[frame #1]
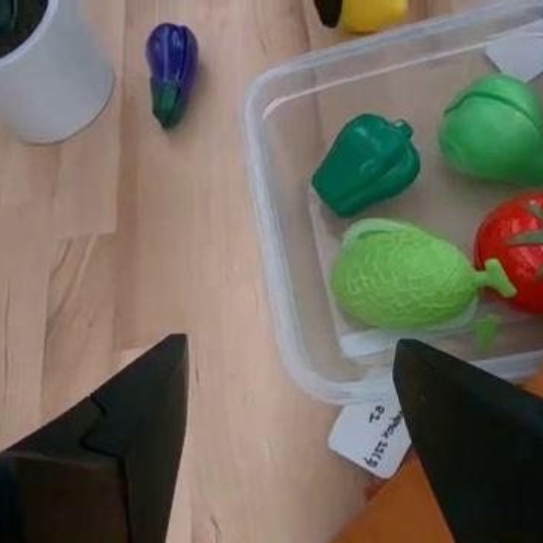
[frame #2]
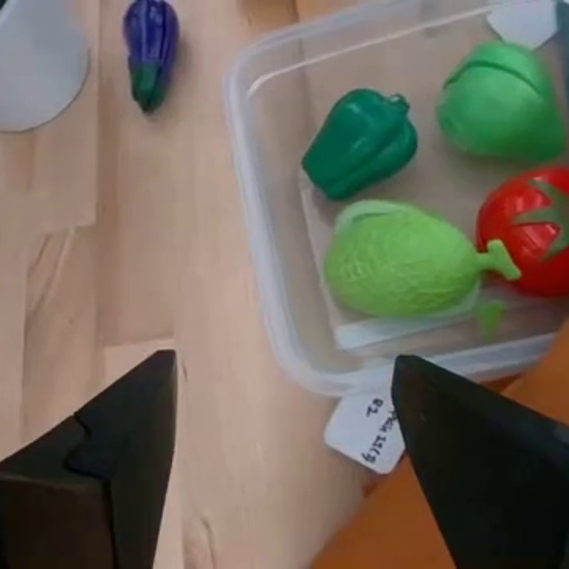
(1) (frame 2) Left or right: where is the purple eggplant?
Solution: left
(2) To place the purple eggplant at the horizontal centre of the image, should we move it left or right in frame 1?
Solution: right
